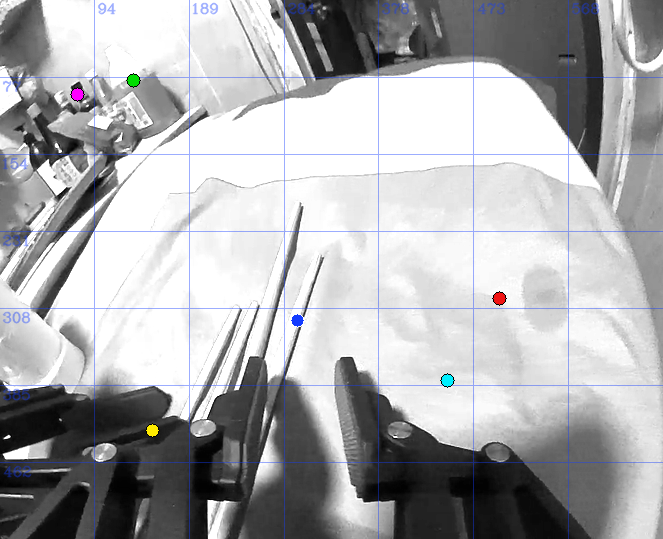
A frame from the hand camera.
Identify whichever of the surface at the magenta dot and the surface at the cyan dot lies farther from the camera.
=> surface at the magenta dot
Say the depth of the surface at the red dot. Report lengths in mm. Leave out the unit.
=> 132
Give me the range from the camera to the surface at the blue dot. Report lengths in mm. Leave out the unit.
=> 158
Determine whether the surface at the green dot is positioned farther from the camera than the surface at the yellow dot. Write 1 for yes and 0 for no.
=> 1
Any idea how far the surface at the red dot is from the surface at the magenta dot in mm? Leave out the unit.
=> 983
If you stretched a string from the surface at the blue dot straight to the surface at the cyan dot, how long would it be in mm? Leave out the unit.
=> 76
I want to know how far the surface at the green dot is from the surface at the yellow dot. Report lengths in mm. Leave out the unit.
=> 725
